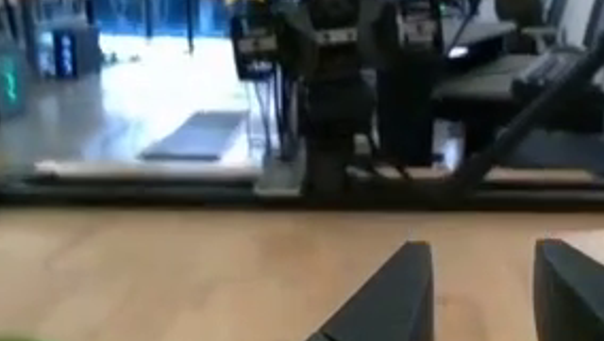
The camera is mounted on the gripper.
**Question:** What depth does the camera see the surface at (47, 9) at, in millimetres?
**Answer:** About 5007 mm.

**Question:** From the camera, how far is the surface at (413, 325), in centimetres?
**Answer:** Its depth is about 7.6 cm.

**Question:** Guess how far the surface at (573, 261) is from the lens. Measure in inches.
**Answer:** It's about 3.6 in away.

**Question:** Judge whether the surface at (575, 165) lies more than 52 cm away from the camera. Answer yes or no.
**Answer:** Yes.

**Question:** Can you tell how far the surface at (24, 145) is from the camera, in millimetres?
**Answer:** I'd say 4016 mm.

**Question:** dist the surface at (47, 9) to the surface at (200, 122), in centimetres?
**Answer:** Somewhere around 159.4 cm.

